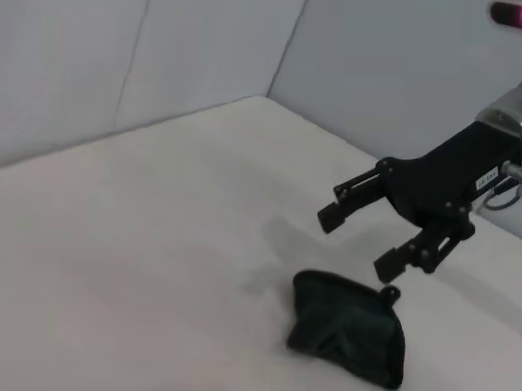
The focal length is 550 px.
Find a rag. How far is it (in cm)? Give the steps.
Pixel: (347, 338)
Opposite edges: (296, 317), (404, 340)
Size in the image = √((404 − 296)² + (340 − 317)²) = 110 px
Physical size ≈ 9.4 cm
Depth = focal length × physical size ÷ size in the image = 550 × 9.4 ÷ 110 = 47.0 cm
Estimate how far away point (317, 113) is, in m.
0.886
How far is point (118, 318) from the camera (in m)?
0.387
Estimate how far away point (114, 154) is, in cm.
57.2
